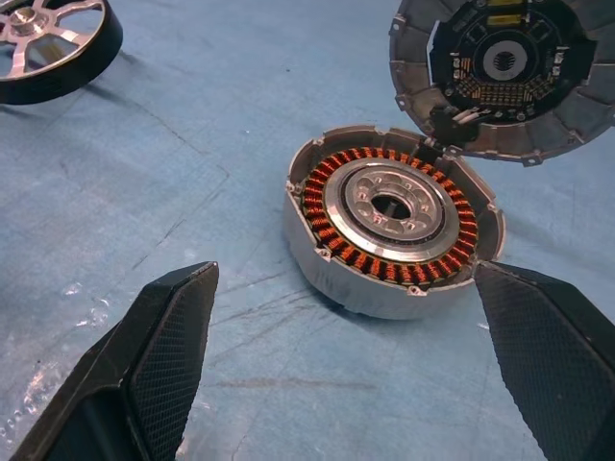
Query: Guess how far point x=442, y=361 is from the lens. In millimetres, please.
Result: 158 mm
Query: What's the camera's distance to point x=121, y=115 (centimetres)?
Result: 22 cm
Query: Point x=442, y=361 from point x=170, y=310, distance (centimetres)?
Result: 13 cm
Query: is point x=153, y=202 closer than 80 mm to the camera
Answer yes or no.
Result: no
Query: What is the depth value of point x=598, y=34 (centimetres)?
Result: 13 cm
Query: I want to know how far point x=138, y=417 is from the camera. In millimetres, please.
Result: 61 mm
